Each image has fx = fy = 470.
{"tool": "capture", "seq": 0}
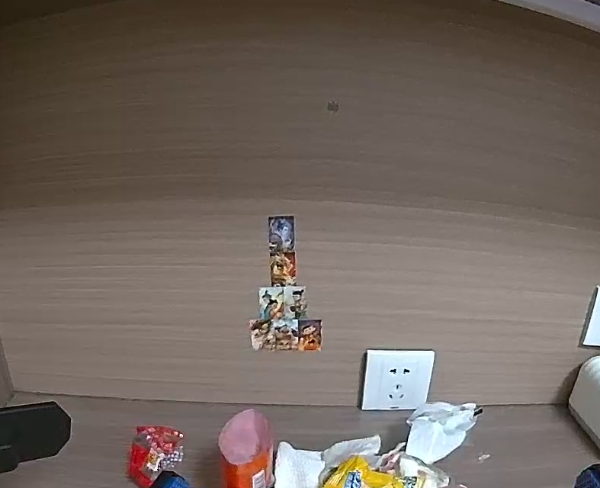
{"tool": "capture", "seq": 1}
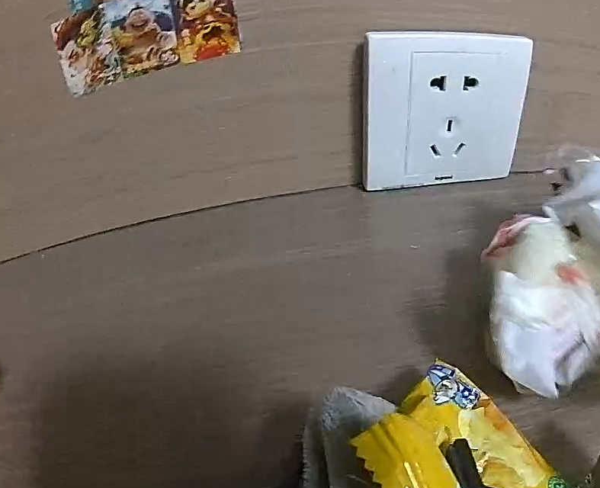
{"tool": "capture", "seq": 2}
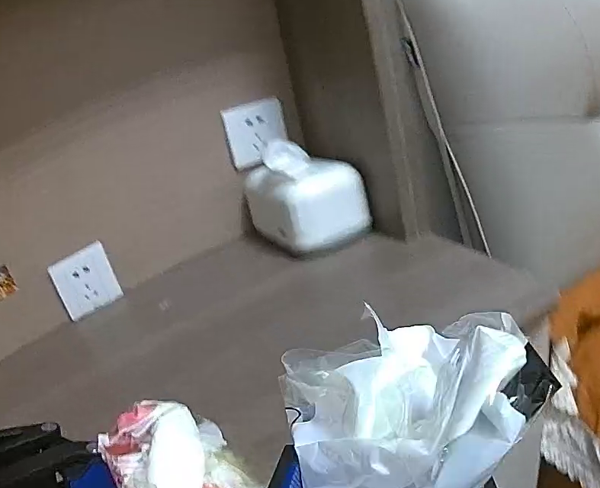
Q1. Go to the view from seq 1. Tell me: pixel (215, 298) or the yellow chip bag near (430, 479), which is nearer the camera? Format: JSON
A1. {"value": "yellow chip bag near (430, 479)"}

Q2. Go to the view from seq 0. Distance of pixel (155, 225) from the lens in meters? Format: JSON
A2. {"value_m": 0.523}

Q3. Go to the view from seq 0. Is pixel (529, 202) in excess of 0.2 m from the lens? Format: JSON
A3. {"value": true}

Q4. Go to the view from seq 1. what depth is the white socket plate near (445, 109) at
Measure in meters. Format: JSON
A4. {"value_m": 0.219}

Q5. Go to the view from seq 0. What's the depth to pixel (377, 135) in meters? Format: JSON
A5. {"value_m": 0.490}

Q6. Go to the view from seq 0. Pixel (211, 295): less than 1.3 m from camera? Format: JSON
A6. {"value": true}

